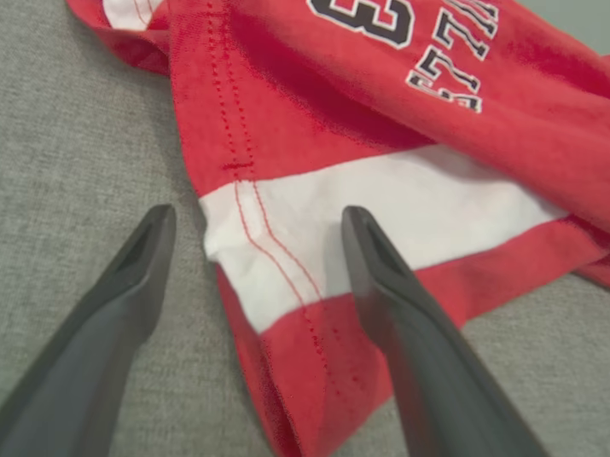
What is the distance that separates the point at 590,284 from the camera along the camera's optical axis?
0.169 metres

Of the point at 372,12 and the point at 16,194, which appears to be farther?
the point at 372,12

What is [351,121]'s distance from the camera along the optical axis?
12.2cm

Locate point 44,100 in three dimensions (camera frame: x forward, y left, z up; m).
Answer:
(0.105, 0.073, 0.036)

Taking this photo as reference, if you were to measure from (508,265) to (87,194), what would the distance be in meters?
0.121

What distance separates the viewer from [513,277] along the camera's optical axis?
0.135 meters

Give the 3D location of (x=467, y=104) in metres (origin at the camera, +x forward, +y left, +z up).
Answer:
(0.125, -0.047, 0.036)

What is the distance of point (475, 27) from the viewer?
0.134m

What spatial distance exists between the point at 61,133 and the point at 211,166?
1.68 inches

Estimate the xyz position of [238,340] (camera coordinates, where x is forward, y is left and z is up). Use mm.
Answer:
(98, 15, -26)

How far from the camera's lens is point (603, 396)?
0.478ft

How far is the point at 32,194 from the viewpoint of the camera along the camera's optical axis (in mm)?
92

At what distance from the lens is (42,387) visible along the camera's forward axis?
5.8 centimetres

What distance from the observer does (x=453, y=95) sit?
0.124 meters

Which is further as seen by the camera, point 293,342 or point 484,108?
point 484,108

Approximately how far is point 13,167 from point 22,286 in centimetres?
3.1

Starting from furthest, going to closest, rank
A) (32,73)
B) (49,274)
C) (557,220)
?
(557,220)
(32,73)
(49,274)

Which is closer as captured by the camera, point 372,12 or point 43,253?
point 43,253

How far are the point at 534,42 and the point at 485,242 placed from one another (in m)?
0.082

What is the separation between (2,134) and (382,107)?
0.331ft

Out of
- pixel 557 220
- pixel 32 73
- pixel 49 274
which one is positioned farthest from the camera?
pixel 557 220

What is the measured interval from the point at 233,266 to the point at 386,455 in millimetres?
58

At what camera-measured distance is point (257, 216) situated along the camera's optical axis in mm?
107
